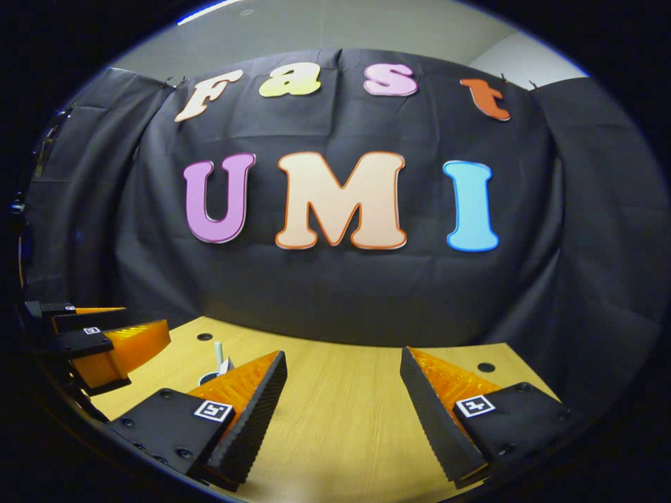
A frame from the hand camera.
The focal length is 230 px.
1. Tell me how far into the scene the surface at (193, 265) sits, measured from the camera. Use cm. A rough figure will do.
That's 72 cm.
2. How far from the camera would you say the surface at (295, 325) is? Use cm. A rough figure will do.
Maybe 73 cm.
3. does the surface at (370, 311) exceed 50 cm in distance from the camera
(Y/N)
Y.
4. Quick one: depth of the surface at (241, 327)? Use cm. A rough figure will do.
Somewhere near 80 cm.
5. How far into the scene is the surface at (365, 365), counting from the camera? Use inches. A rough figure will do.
The depth is 25 in.
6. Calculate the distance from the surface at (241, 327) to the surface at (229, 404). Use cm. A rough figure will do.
roughly 85 cm
